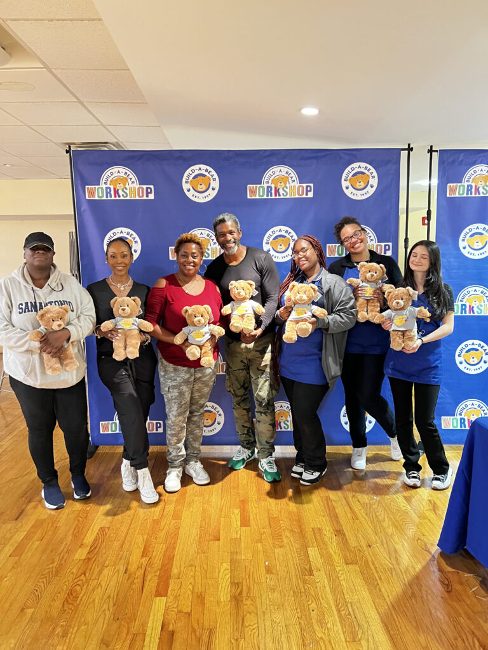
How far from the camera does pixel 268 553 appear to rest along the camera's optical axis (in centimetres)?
226

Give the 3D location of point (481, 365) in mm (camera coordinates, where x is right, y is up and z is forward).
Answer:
(1800, -305, 3299)

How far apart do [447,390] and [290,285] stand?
1.59 metres

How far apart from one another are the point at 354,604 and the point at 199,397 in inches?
56.5

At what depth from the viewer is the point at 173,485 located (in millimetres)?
2852

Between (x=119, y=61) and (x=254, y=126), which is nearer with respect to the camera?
(x=119, y=61)

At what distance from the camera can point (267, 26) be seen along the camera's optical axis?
269 cm

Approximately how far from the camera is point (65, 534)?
2.45 m

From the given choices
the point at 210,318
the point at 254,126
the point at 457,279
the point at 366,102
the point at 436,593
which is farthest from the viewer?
the point at 254,126

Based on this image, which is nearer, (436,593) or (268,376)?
(436,593)

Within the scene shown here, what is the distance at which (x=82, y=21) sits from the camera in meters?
2.79

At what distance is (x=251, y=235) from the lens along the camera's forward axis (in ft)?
10.4

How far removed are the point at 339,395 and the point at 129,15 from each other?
2.86 metres

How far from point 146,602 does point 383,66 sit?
147 inches

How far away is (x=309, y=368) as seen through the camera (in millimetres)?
2701

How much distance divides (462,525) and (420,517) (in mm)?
448

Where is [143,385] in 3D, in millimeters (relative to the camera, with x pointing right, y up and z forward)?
(-651, -392, 2818)

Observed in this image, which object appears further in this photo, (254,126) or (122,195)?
(254,126)

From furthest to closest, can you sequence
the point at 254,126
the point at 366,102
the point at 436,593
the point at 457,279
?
the point at 254,126
the point at 366,102
the point at 457,279
the point at 436,593

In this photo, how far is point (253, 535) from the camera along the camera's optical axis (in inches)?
94.8

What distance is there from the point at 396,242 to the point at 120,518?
2.61 m

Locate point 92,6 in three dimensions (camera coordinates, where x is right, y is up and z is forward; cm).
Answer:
(-91, 191, 261)

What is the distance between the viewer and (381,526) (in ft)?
8.09
